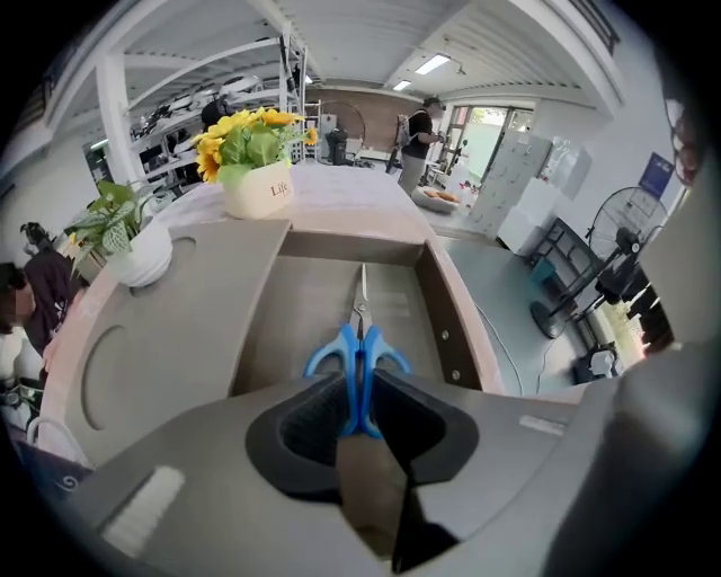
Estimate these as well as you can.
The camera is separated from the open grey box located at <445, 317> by 13.3 cm.
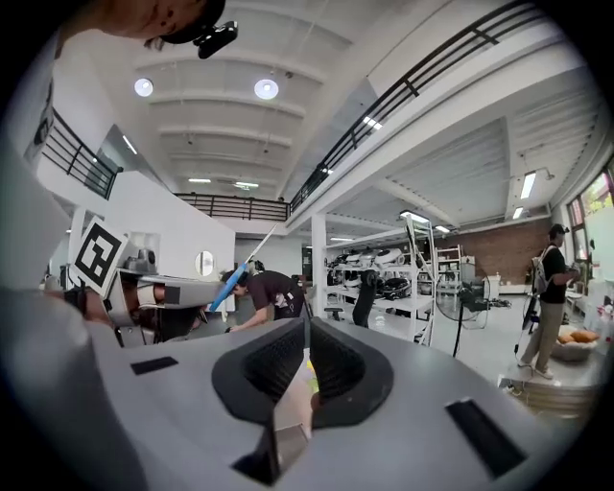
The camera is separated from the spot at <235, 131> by 433.3 cm.
